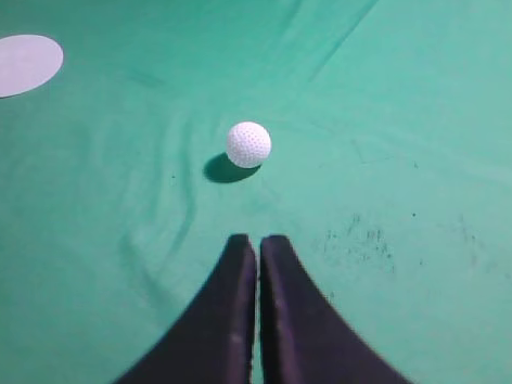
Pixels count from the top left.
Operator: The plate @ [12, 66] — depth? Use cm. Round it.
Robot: Around 66 centimetres.
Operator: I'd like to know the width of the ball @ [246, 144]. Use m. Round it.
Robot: Around 0.04 metres.
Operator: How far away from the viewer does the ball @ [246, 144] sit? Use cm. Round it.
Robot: Around 44 centimetres.
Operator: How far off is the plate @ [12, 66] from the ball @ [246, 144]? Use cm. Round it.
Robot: Around 37 centimetres.
